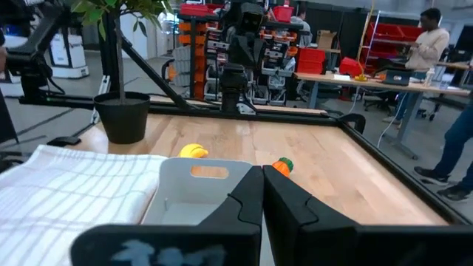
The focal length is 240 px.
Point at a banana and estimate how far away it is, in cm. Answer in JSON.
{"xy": [194, 151], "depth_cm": 47.4}
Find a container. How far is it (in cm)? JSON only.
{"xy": [193, 193], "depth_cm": 36.8}
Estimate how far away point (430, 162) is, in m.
2.301
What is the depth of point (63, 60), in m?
3.504
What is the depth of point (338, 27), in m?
3.513
